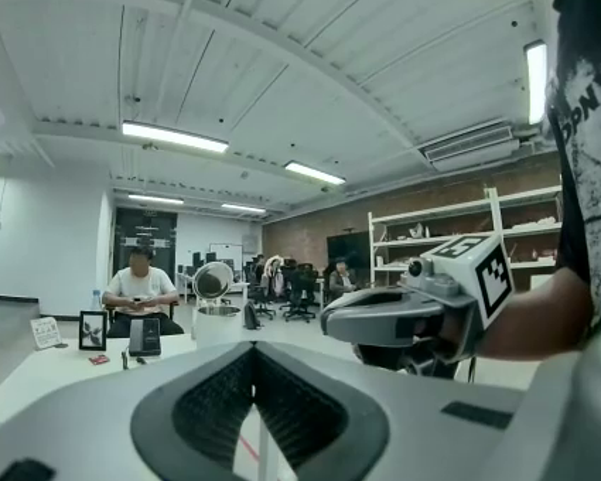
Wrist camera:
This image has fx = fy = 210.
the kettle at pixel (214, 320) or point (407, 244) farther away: point (407, 244)
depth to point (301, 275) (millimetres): 3947
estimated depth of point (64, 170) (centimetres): 219.6
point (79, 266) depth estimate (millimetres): 2382
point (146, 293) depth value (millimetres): 1370
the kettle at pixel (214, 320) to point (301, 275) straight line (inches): 136.2
